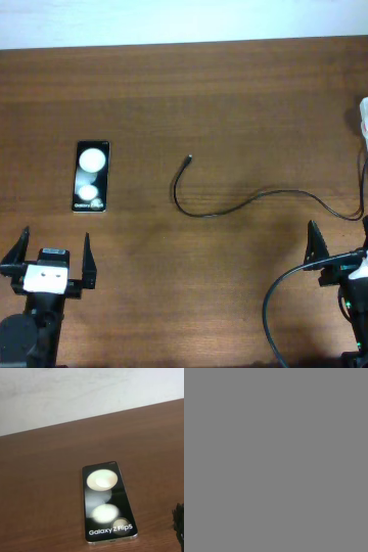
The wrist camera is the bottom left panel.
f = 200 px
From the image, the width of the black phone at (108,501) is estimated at 7.1 cm.
